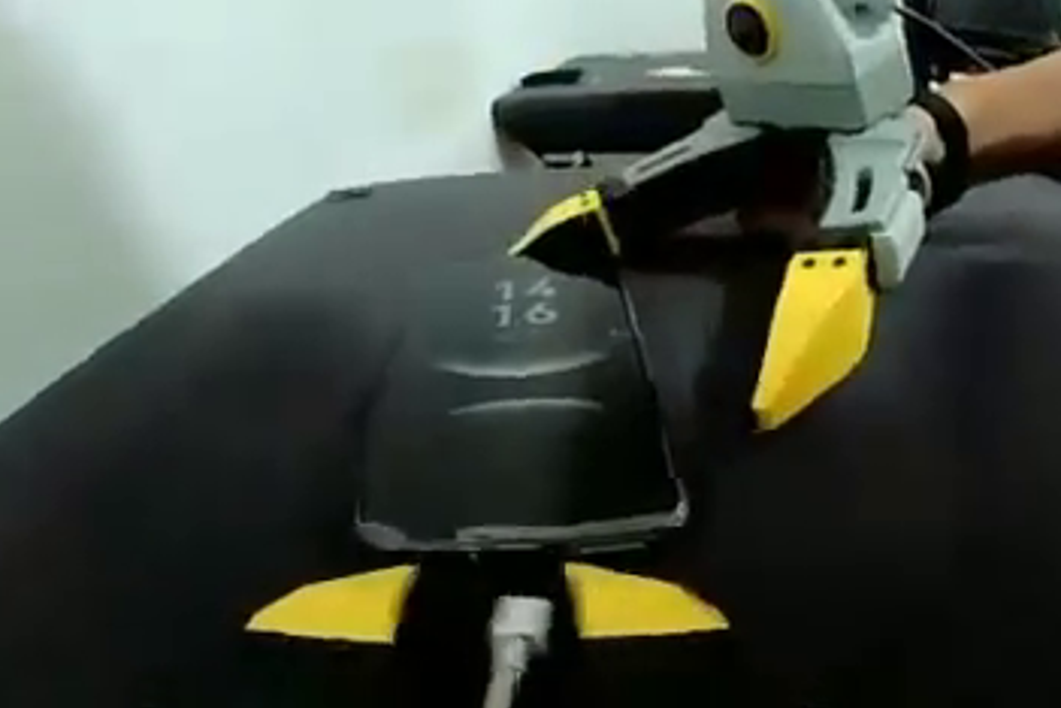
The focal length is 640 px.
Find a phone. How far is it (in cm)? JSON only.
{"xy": [518, 419], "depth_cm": 16.9}
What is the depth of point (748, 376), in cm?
18.1
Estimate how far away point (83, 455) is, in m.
0.180
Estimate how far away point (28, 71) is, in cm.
21.5
